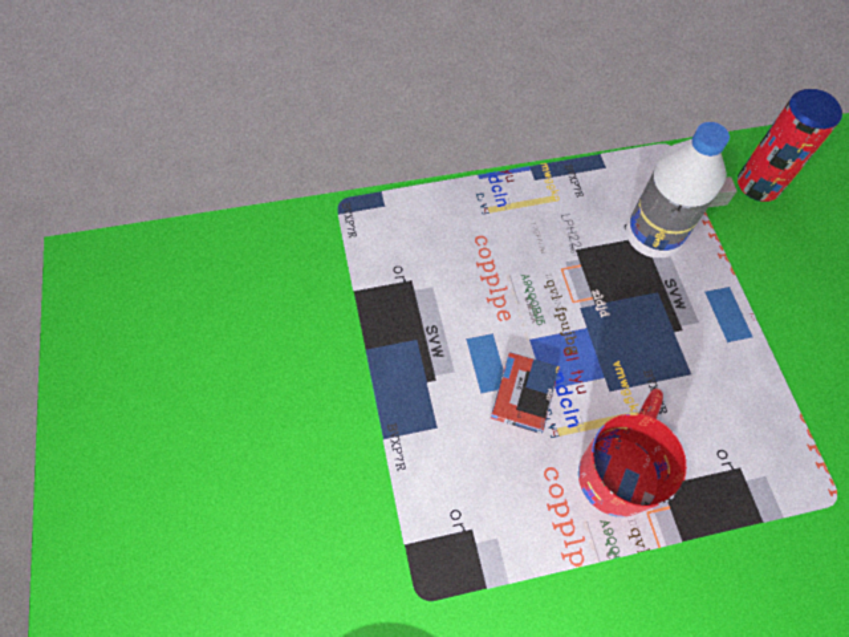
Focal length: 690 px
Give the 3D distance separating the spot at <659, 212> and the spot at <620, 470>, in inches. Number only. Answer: 10
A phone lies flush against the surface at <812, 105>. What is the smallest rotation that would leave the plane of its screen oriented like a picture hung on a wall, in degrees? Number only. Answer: 90
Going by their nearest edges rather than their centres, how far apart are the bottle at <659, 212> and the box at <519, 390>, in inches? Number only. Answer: 7
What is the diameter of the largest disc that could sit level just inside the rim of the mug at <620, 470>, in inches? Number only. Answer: 3
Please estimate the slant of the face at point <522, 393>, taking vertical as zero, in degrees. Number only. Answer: 90
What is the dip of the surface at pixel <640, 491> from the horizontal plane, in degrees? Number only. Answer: 0
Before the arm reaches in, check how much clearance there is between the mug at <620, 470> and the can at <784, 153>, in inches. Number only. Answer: 12
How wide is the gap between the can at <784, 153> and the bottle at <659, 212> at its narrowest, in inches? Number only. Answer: 4
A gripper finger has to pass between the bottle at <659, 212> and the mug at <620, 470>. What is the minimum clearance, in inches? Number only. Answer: 7
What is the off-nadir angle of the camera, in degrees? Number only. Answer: 26
